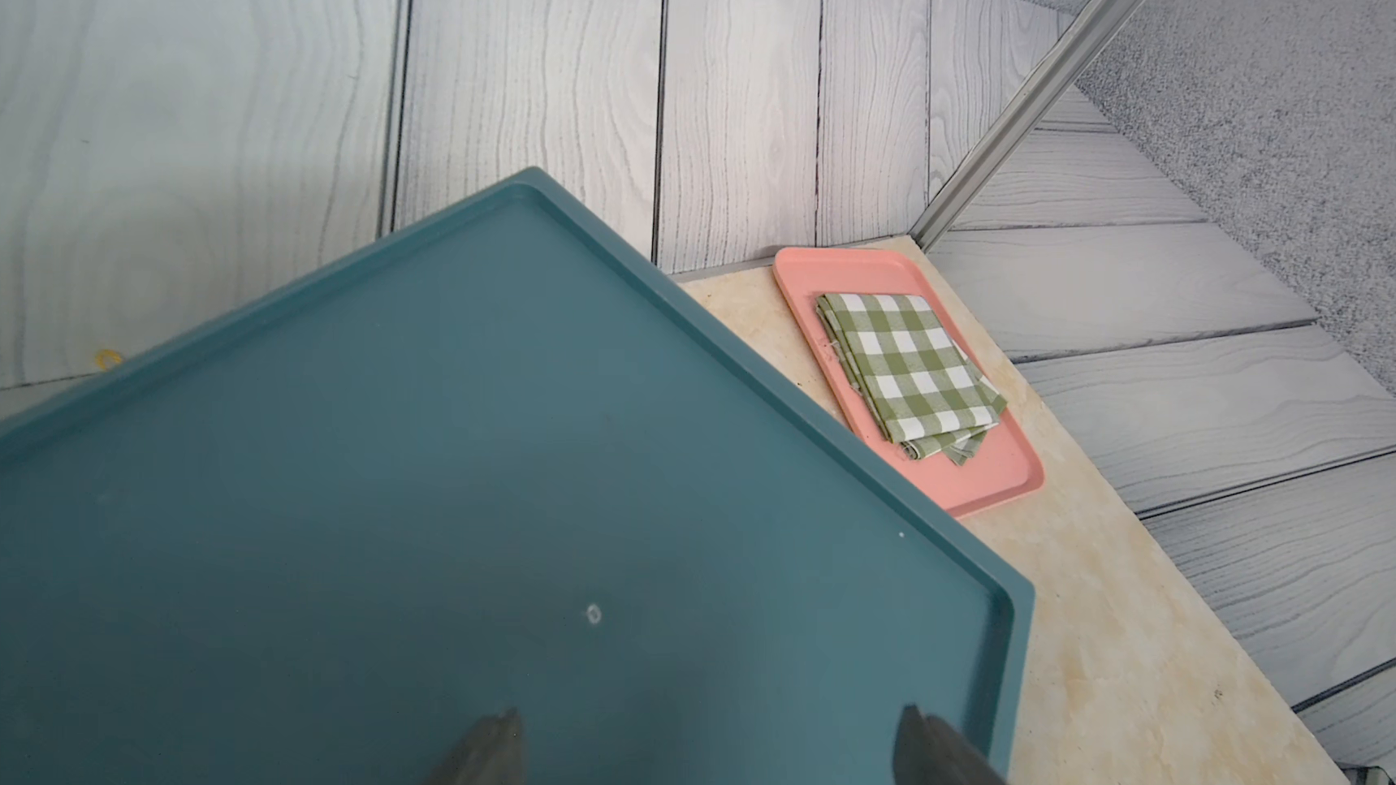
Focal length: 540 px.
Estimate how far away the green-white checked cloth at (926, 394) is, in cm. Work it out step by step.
Real size ~ 19.1 cm
Edges: (846, 294), (973, 453)
Size in the image = sqrt((973 - 846)**2 + (453 - 294)**2) = 203 px
Depth = focal length * real size / size in the image = 540 * 19.1 / 203 = 50.8 cm
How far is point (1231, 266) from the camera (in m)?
0.541
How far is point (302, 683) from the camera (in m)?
0.104
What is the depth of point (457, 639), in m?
0.116
